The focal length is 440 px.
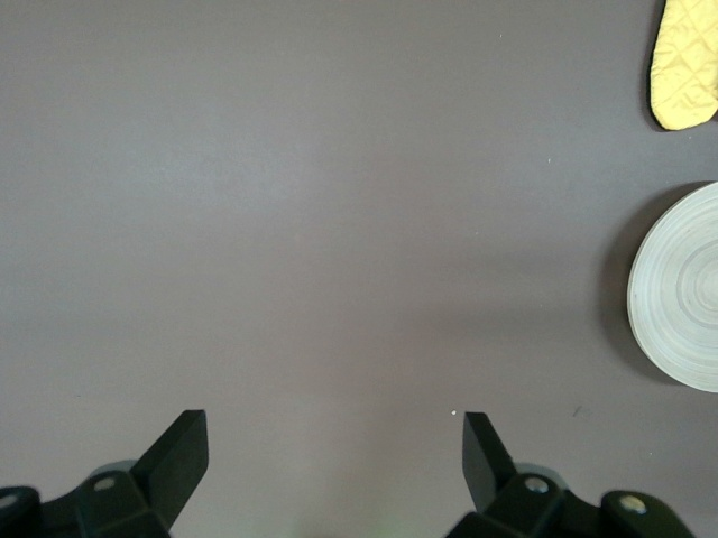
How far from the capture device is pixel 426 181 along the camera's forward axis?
611 millimetres

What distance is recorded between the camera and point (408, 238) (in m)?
0.623

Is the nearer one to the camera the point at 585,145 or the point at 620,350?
the point at 585,145

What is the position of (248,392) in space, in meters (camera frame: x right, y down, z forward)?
(-0.174, 0.181, 0.660)

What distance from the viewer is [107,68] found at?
0.593m

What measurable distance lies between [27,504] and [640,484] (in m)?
0.823

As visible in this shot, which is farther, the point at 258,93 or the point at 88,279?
the point at 88,279

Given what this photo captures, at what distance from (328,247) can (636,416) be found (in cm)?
53.7

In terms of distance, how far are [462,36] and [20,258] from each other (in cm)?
70.5

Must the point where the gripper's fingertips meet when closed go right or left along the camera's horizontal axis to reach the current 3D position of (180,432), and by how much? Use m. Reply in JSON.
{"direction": "left", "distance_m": 0.045}

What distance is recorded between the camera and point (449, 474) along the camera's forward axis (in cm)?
67.8

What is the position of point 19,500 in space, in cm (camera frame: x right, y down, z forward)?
(-7.6, 5.1, 9.7)

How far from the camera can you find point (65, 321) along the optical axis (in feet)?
2.120

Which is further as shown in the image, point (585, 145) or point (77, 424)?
point (77, 424)

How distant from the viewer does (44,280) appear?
0.638m

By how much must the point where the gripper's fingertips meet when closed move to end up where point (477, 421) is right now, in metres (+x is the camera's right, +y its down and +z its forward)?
(0.047, -0.015, -0.025)

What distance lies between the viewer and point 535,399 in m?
0.658

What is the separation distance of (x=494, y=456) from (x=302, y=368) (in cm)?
55.7

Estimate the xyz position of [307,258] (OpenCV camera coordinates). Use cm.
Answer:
(-7.9, -2.2, 62.8)

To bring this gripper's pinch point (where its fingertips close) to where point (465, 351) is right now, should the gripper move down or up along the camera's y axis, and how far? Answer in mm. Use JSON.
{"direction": "down", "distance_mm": 53}

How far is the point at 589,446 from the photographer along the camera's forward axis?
2.194 ft

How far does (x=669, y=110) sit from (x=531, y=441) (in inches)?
20.07

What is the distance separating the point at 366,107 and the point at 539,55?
24.4 cm

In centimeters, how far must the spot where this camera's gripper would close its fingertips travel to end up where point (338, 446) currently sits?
54.9

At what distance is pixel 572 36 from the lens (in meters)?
0.581
